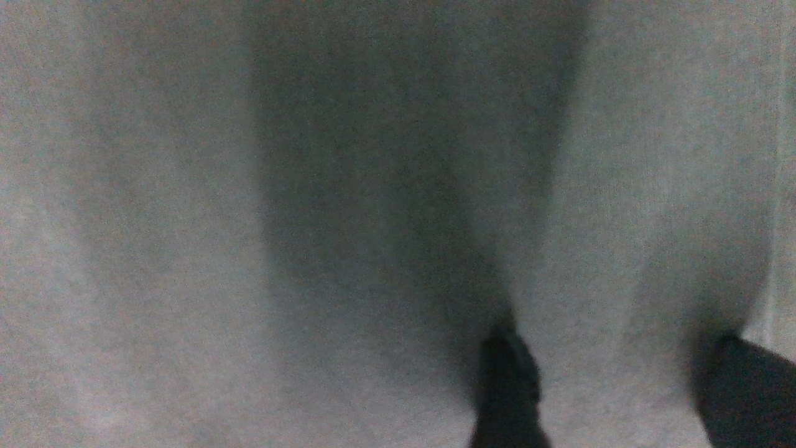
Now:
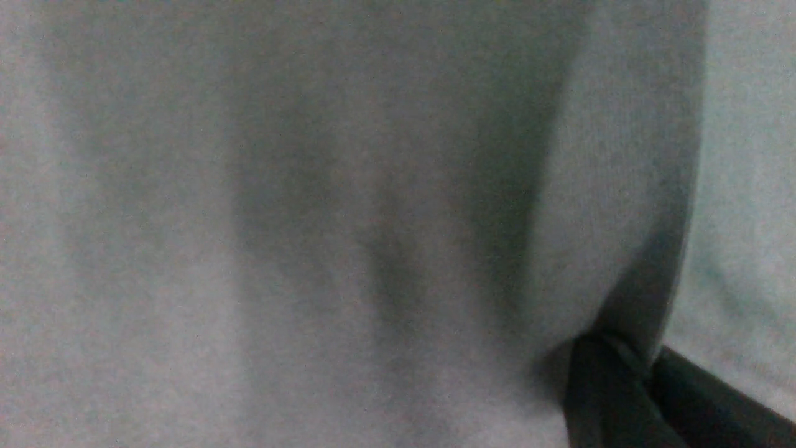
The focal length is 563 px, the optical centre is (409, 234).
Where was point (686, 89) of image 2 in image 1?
out of view
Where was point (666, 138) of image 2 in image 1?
out of view
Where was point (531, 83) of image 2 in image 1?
out of view
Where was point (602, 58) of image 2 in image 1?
out of view
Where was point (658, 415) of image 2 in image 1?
on the gripper
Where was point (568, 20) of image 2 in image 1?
out of view
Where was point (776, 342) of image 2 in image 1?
out of view
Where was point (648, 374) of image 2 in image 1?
on the gripper
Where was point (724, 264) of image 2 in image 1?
out of view
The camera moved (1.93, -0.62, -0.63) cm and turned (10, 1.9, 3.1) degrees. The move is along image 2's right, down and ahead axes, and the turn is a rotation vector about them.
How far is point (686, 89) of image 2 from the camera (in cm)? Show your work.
Same point in image 1: out of view, so can't triangulate
Depth by eye ≈ 13.2 cm
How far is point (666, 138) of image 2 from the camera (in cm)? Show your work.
Same point in image 1: out of view, so can't triangulate
Depth by eye ≈ 13.1 cm
